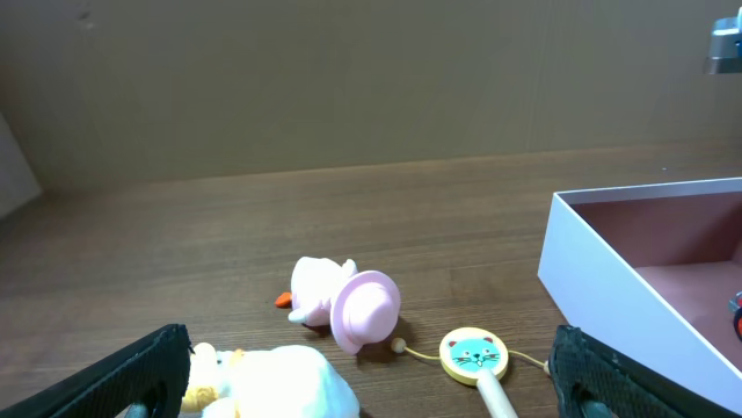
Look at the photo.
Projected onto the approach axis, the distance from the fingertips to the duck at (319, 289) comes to 0.182 meters.
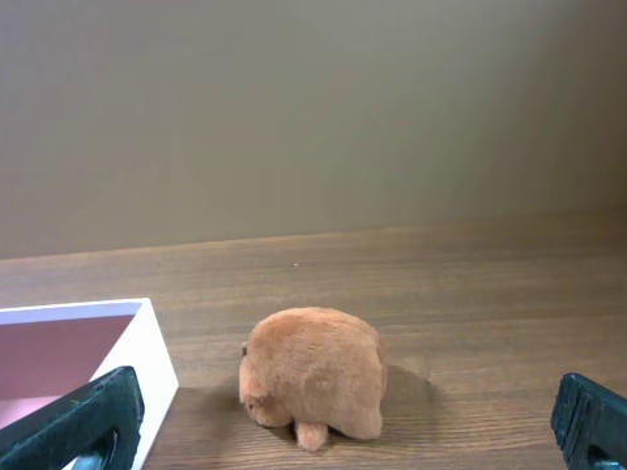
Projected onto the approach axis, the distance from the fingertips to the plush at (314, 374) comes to 0.142 meters.
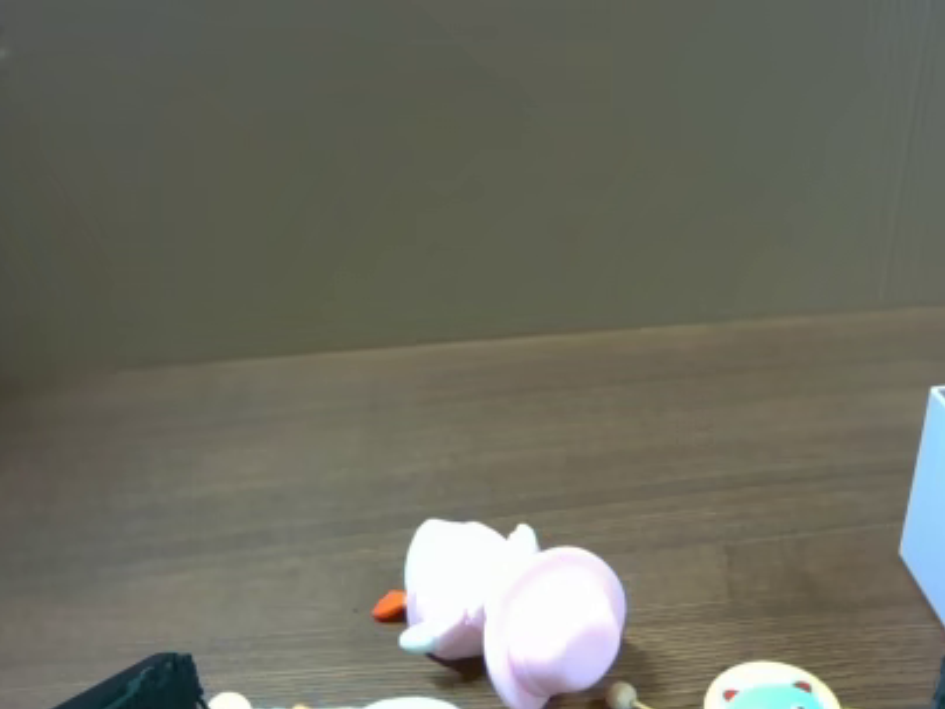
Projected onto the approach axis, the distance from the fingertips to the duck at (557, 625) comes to 0.145 meters.
